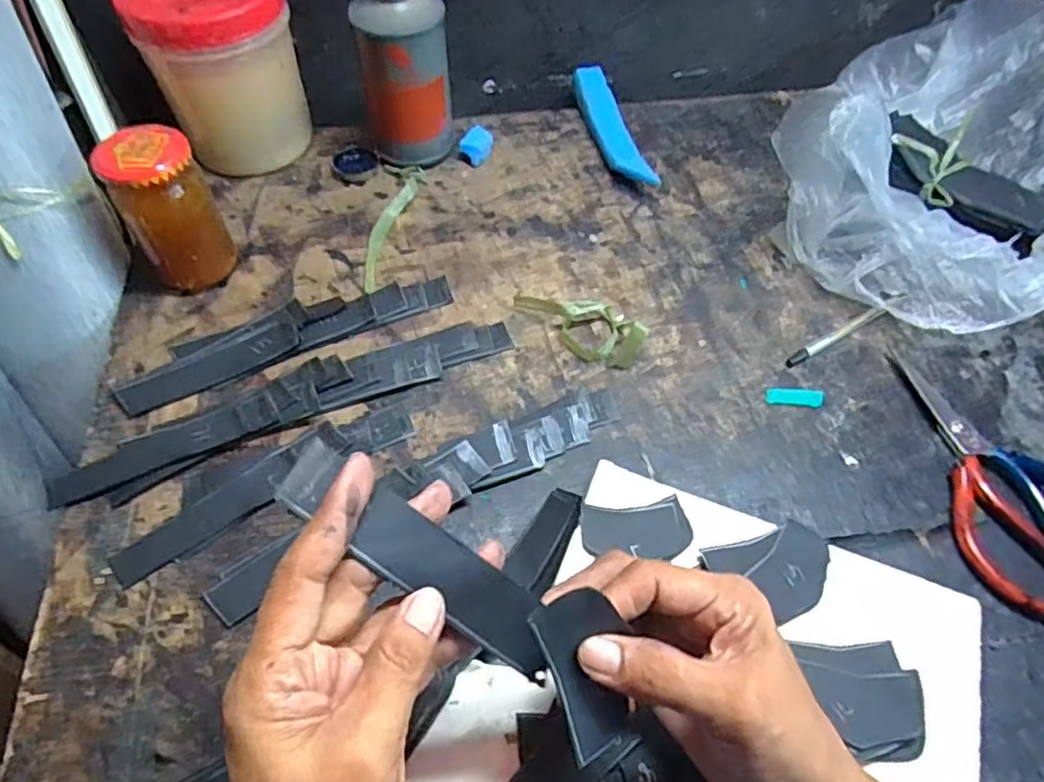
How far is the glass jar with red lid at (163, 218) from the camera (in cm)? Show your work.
Endpoints: (121, 128), (216, 285)
Real size ≈ 13.4 cm
Size in pixels = √((216 - 121)² + (285 - 128)²) = 184 px
Focal length ≈ 660 px
Distance from the camera = focal length · real size / size in pixels = 660 · 13.4 / 184 = 48.1 cm
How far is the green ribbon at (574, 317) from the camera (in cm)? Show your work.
Endpoints: (515, 296), (638, 358)
Real size ≈ 10.1 cm
Size in pixels = √((638 - 515)² + (358 - 296)²) = 138 px
Distance from the camera = focal length · real size / size in pixels = 660 · 10.1 / 138 = 48.3 cm
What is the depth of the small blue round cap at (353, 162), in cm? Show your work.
Endpoints: (332, 164), (379, 164)
Real size ≈ 4.3 cm
Size in pixels = 379 - 332 = 47 px
Distance from the camera = focal length · real size / size in pixels = 660 · 4.3 / 47 = 60.4 cm
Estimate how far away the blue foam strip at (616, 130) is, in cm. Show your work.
Endpoints: (581, 66), (644, 185)
Real size ≈ 12.7 cm
Size in pixels = √((644 - 581)² + (185 - 66)²) = 135 px
Distance from the camera = focal length · real size / size in pixels = 660 · 12.7 / 135 = 62.1 cm
